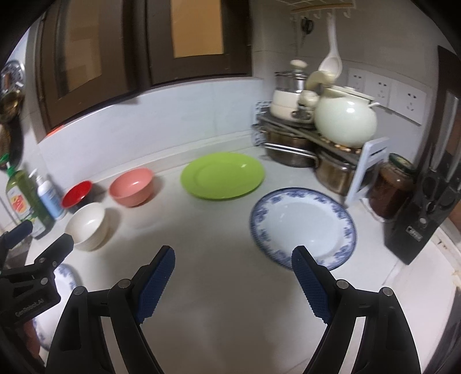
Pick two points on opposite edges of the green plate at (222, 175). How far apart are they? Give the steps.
True span ≈ 21.2 cm
Edge pixels: (180, 176), (265, 176)
Apparent span = 265 − 180 = 85 px
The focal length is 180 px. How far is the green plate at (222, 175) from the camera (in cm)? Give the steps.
Depth = focal length × true span ÷ apparent span = 180 × 21.2 ÷ 85 = 44.9 cm
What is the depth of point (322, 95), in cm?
29.4
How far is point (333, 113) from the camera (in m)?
0.273
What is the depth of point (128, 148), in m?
0.423
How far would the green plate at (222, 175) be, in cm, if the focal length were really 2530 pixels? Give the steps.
Depth = focal length × true span ÷ apparent span = 2530 × 21.2 ÷ 85 = 631.0 cm
